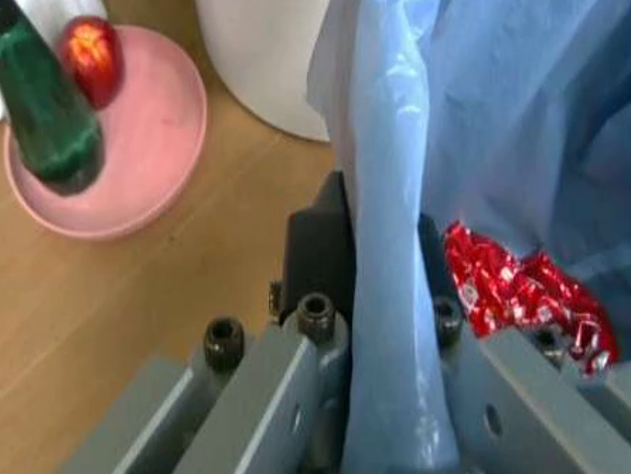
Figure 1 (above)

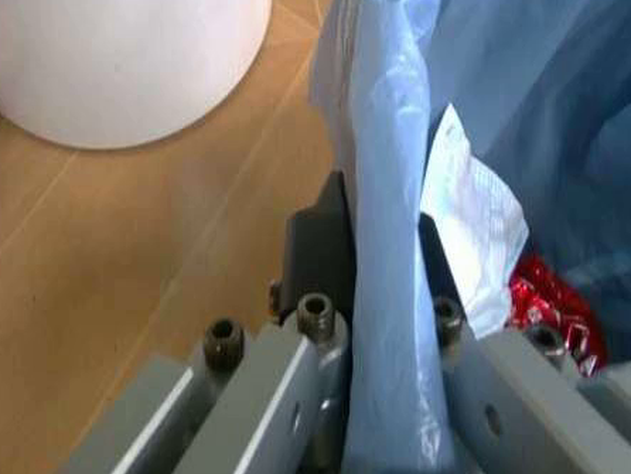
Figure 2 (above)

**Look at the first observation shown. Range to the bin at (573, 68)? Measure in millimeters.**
Depth: 204mm.

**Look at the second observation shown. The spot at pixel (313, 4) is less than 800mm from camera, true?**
yes

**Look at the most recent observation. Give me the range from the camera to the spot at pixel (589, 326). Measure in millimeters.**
Approximately 231mm.

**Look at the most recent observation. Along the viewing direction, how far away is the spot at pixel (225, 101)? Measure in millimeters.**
The camera is 483mm from the spot at pixel (225, 101).

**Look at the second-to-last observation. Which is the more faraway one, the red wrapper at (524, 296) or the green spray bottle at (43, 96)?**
That would be the green spray bottle.

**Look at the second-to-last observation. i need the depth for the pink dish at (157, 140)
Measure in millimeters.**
Maybe 519mm.

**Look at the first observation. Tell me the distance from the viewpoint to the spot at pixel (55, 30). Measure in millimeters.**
About 473mm from the camera.

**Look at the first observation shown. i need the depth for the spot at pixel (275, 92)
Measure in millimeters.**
Estimated at 496mm.

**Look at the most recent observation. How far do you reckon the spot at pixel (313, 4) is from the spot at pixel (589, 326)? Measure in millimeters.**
They're about 414mm apart.

